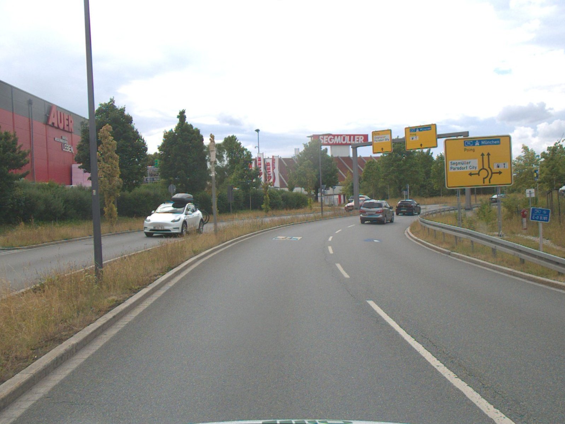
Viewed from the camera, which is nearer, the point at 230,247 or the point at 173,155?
the point at 230,247

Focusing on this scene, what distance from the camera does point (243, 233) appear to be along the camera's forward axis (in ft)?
85.1

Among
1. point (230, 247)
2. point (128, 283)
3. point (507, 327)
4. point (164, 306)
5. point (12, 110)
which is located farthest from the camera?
point (12, 110)

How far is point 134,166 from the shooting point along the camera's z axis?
44406 millimetres

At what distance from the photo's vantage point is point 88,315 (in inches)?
296

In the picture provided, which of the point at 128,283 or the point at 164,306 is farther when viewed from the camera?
the point at 128,283

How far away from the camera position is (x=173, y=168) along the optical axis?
55.9m

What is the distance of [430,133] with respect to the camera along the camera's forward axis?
173 ft

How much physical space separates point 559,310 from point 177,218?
21.1m

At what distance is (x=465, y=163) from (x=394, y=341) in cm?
1864

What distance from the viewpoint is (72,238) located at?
24.2m

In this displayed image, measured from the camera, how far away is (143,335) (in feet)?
21.9

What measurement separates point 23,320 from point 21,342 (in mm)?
773

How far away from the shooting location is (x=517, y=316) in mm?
8198

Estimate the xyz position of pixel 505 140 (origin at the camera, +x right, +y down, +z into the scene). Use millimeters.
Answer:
(9199, -2826, 23642)

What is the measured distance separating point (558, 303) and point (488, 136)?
1560cm

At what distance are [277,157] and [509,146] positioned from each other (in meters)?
55.9

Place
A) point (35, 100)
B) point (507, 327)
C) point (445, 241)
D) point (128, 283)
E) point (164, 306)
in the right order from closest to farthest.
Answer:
point (507, 327) < point (164, 306) < point (128, 283) < point (445, 241) < point (35, 100)

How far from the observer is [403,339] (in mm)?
6853

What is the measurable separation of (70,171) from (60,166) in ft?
8.90

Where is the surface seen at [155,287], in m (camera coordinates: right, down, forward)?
(-2.22, 1.26, 9.97)

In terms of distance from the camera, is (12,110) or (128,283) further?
(12,110)

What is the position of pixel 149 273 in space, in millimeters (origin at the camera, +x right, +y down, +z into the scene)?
(-3032, 1333, 12965)
